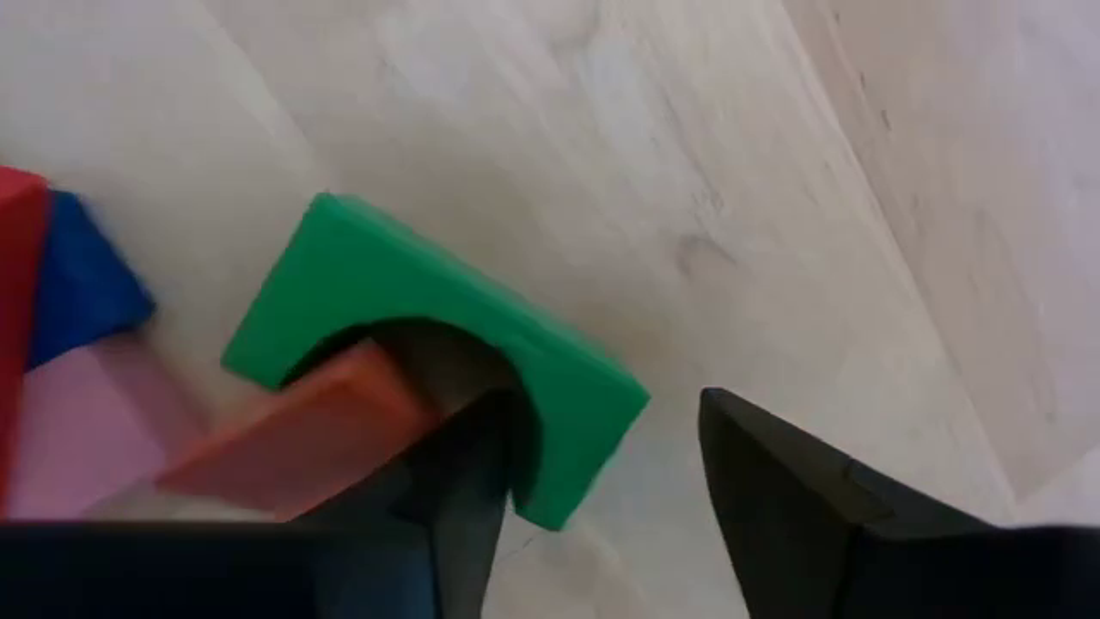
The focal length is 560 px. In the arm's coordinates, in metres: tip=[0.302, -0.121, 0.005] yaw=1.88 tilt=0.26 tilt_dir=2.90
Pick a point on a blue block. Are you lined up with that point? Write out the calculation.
Blue block: at (76, 282)
Where the gripper would land: (607, 406)
Offset right in the image ≈ -0.088 m
Offset up in the image ≈ 0.026 m
Image right, in the arm's axes = (cos(yaw), sin(yaw)) = (cos(1.88), sin(1.88)) = (-0.304, 0.953)
Image up, in the arm's axes = (-sin(yaw), cos(yaw)) = (-0.953, -0.304)
Move = offset right * image right + offset up * image up = -0.088 * (-0.304, 0.953) + 0.026 * (-0.953, -0.304) = (0.002, -0.092) m
Goal = tip + move = (0.302, -0.121) + (0.002, -0.092) = (0.304, -0.213) m
Distance to move = sqrt(0.002^2 + (-0.092)^2) = 0.092 m
Lined up (within 0.02 m)? 0.092 >= 0.02, so no
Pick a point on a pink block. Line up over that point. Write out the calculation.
Pink block: at (76, 430)
Where the gripper would land: (607, 406)
Offset right in the image ≈ -0.092 m
Offset up in the image ≈ 0.001 m
Image right, in the arm's axes = (cos(yaw), sin(yaw)) = (cos(1.88), sin(1.88)) = (-0.304, 0.953)
Image up, in the arm's axes = (-sin(yaw), cos(yaw)) = (-0.953, -0.304)
Move = offset right * image right + offset up * image up = -0.092 * (-0.304, 0.953) + 0.001 * (-0.953, -0.304) = (0.027, -0.088) m
Goal = tip + move = (0.302, -0.121) + (0.027, -0.088) = (0.329, -0.209) m
Distance to move = sqrt(0.027^2 + (-0.088)^2) = 0.092 m
Lined up already (within 0.02 m)? 0.092 >= 0.02, so no
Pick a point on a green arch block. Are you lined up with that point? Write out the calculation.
Green arch block: at (439, 355)
Where the gripper would land: (607, 406)
Offset right in the image ≈ -0.033 m
Offset up in the image ≈ 0.009 m
Image right, in the arm's axes = (cos(yaw), sin(yaw)) = (cos(1.88), sin(1.88)) = (-0.304, 0.953)
Image up, in the arm's axes = (-sin(yaw), cos(yaw)) = (-0.953, -0.304)
Move = offset right * image right + offset up * image up = -0.033 * (-0.304, 0.953) + 0.009 * (-0.953, -0.304) = (0.001, -0.034) m
Goal = tip + move = (0.302, -0.121) + (0.001, -0.034) = (0.303, -0.155) m
Distance to move = sqrt(0.001^2 + (-0.034)^2) = 0.034 m
Lined up (within 0.02 m)? 0.034 >= 0.02, so no
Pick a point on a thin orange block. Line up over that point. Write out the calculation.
Thin orange block: at (293, 441)
Where the gripper would land: (607, 406)
Offset right in the image ≈ -0.054 m
Offset up in the image ≈ 0.001 m
Image right, in the arm's axes = (cos(yaw), sin(yaw)) = (cos(1.88), sin(1.88)) = (-0.304, 0.953)
Image up, in the arm's axes = (-sin(yaw), cos(yaw)) = (-0.953, -0.304)
Move = offset right * image right + offset up * image up = -0.054 * (-0.304, 0.953) + 0.001 * (-0.953, -0.304) = (0.015, -0.052) m
Goal = tip + move = (0.302, -0.121) + (0.015, -0.052) = (0.317, -0.173) m
Distance to move = sqrt(0.015^2 + (-0.052)^2) = 0.054 m
Lined up already (within 0.02 m)? 0.054 >= 0.02, so no
